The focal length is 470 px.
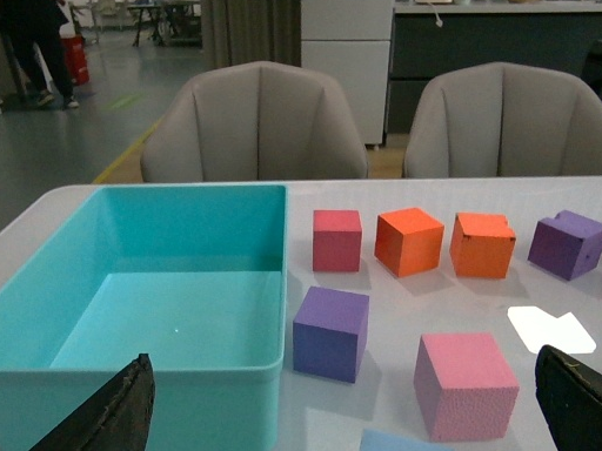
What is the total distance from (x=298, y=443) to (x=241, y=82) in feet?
2.822

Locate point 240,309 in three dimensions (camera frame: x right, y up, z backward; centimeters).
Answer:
(-6.9, -9.6, -52.7)

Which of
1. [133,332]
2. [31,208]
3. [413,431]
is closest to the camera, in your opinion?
[413,431]

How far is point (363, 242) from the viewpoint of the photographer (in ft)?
2.200

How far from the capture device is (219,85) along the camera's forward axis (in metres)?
1.053

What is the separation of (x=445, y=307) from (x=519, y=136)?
2.282ft

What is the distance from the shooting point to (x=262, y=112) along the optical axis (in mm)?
1069

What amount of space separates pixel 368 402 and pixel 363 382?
0.080 ft

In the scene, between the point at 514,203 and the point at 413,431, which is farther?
the point at 514,203

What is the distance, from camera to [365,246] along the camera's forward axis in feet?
2.167

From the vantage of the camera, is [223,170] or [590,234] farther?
[223,170]

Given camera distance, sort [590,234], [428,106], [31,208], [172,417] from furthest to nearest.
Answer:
1. [428,106]
2. [31,208]
3. [590,234]
4. [172,417]

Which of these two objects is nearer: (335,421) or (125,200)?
(335,421)

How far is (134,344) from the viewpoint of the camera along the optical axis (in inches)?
18.57

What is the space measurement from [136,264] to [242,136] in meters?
0.536

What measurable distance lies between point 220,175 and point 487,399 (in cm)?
83.8

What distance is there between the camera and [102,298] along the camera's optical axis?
543 mm

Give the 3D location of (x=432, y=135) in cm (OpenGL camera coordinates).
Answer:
(28.0, 19.1, -102.1)

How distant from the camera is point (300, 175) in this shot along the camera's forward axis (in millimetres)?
1053

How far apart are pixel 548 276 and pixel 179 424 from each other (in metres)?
0.482

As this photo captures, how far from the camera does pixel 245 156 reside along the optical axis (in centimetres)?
108.2

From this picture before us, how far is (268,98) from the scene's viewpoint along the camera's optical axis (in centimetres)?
106.2

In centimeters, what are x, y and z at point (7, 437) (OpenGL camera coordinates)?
(-22.1, -15.9, -33.5)
